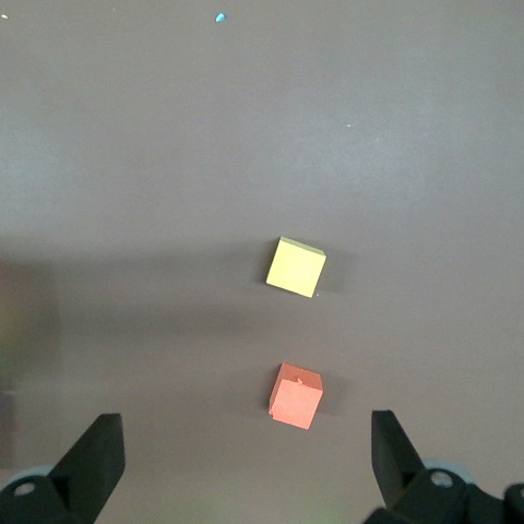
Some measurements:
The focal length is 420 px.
What would it take, sideways and vertically, for the arm to point at the stray yellow cube at pixel 297,266? No need to be exact. Reply in plain English.
0.04 m to the right and 0.01 m up, then it's aligned.
I'm aiming for the orange cube at pixel 297,393: left or right from here? Tell me briefly.
Pretty sure it's right.
How far forward must the end effector still travel before its fingertips draw even with the stray yellow cube at pixel 297,266? No need to be exact. Tell me briefly.
Close to 0.39 m.
Looking down the gripper's axis, how far ahead of the tips is the orange cube at pixel 297,393? No need to be exact. Tell me briefly.
Something like 0.39 m.
